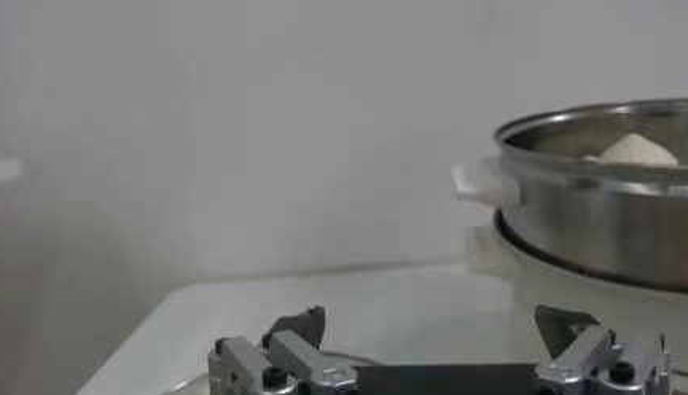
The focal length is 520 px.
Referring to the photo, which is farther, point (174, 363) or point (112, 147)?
point (112, 147)

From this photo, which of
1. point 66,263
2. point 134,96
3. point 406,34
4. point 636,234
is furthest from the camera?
point 66,263

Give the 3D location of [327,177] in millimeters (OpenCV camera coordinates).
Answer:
(-20, -27, 713)

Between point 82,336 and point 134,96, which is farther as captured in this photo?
point 82,336

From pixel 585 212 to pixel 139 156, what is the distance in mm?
602

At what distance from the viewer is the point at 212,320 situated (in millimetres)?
648

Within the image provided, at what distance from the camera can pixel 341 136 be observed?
69.6cm

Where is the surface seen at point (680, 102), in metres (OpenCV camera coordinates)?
(0.324, -0.091, 0.467)

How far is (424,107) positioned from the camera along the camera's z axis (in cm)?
67.4

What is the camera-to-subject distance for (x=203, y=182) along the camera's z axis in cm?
73.3

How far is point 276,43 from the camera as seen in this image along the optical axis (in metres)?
0.673

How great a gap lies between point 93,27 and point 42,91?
11.1cm

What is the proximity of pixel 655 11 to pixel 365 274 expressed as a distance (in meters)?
0.506

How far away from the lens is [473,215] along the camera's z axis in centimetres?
70.6

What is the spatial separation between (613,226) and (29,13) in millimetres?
723

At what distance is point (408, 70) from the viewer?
2.179ft

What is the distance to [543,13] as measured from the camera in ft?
2.053

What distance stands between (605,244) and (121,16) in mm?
633

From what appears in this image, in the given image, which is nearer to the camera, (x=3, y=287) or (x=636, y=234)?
(x=636, y=234)

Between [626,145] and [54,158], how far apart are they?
0.704 meters

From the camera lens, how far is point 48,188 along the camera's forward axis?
0.756m

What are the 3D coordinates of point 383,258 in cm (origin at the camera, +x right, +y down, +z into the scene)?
(5.7, 8.6, 73.5)

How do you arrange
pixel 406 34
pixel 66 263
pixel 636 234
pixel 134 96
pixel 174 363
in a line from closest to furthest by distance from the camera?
pixel 636 234 → pixel 174 363 → pixel 406 34 → pixel 134 96 → pixel 66 263
